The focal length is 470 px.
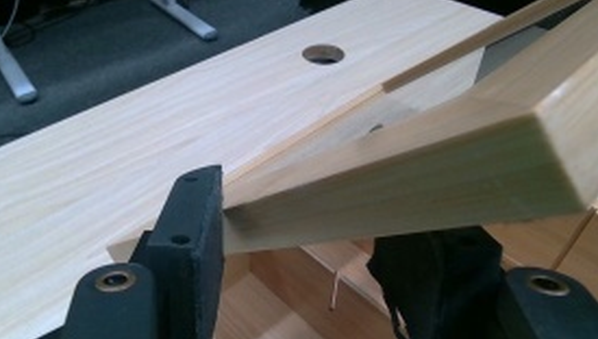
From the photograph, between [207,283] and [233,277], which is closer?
[207,283]

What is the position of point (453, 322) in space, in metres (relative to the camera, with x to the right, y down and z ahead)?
(0.026, 0.026, 0.080)

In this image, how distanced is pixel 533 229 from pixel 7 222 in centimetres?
38.0

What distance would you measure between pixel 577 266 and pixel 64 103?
165.3cm

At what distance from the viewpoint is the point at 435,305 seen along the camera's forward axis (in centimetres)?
8.0

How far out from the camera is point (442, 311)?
0.261 ft

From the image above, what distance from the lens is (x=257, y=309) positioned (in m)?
0.301

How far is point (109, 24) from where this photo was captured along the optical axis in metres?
2.055

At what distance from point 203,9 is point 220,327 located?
211.1cm

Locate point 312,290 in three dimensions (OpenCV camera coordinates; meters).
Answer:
(0.007, 0.070, 0.272)

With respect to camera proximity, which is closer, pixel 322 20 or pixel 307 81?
pixel 307 81

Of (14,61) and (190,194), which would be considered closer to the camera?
(190,194)

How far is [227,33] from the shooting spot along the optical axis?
6.589 feet

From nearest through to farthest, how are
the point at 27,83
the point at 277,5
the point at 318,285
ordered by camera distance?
the point at 318,285 < the point at 27,83 < the point at 277,5

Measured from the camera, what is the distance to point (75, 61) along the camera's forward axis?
71.13 inches

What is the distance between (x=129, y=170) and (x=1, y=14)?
78.19 inches

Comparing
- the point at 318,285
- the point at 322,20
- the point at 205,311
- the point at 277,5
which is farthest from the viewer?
the point at 277,5

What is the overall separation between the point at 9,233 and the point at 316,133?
0.811ft

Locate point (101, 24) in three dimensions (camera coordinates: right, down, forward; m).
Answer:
(-0.884, -0.645, 2.054)

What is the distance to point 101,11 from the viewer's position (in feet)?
7.083

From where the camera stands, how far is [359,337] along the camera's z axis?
257 mm

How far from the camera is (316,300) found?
0.274 meters

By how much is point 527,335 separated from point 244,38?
201.4cm
